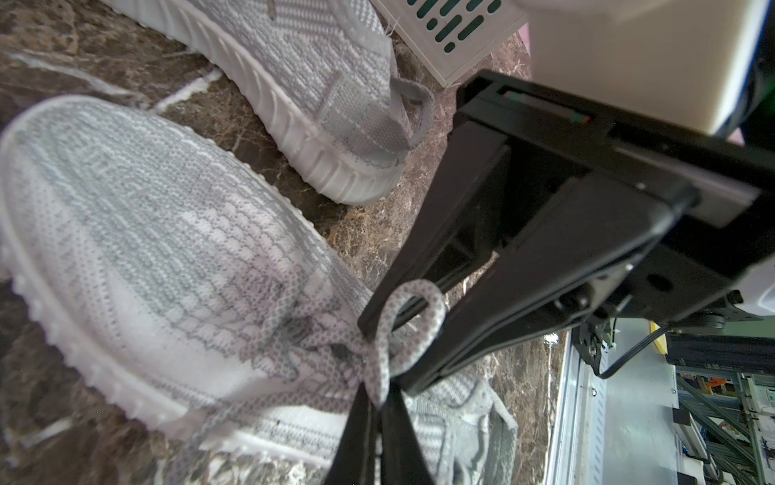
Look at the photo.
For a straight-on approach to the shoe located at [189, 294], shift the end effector 0.064 m to the left and 0.032 m up.
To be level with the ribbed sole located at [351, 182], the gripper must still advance 0.084 m.
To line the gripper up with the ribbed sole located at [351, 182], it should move 0.015 m to the left and 0.048 m up.
